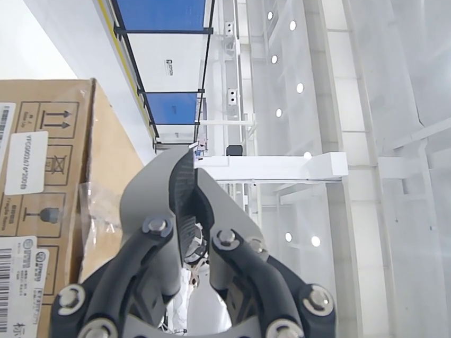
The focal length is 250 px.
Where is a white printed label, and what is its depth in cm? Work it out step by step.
Location: (25, 177)
Edge pixels: (24, 193), (28, 132)
Apparent span = sqrt((28 - 24)**2 + (193 - 132)**2) = 61 px
Real span ~ 4.7 cm
Distance from the camera = focal length * real span / apparent span = 250 * 4.7 / 61 = 19.3 cm
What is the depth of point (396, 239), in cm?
419.0
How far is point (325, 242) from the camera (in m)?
5.24
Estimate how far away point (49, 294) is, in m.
0.16
